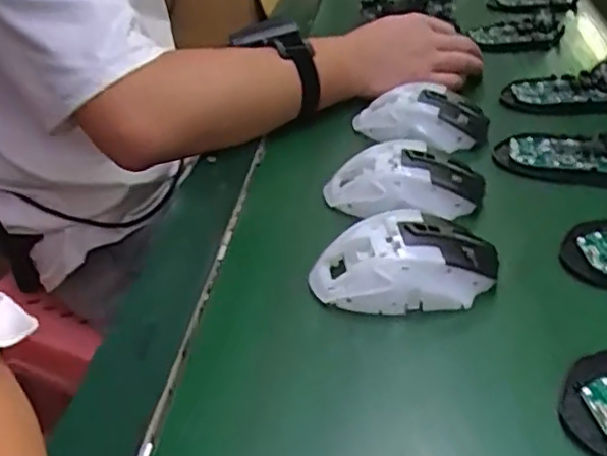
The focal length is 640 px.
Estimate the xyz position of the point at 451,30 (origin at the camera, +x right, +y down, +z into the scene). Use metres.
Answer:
(0.136, -0.182, 0.590)

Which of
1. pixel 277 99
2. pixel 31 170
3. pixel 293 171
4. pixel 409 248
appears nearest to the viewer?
pixel 409 248

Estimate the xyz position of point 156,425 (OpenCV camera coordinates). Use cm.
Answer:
(-7.4, 10.0, 32.4)

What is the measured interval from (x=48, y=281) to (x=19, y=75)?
0.243m

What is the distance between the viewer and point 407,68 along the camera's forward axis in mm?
588

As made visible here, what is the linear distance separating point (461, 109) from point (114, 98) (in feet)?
0.885

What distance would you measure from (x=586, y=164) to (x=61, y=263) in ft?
1.687

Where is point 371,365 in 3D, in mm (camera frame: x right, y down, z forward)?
(37, 76, 353)

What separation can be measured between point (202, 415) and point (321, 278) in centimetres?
11.0

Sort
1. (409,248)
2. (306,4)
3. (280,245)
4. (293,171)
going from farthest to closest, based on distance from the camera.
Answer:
1. (306,4)
2. (293,171)
3. (280,245)
4. (409,248)

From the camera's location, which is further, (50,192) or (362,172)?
(50,192)

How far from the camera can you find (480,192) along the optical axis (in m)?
0.459

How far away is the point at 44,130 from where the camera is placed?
1.922 ft

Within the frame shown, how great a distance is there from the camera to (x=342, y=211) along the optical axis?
1.507 ft

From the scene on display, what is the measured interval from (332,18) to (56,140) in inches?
16.59

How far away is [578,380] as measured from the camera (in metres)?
0.327

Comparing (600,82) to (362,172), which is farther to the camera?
(600,82)

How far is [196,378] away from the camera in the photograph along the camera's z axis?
35.2 cm

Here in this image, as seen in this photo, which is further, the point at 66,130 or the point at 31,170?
the point at 31,170

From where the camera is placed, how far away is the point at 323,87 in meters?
0.561

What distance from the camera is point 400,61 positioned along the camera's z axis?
575 millimetres

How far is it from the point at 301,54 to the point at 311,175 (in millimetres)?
115

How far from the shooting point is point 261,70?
1.706 ft
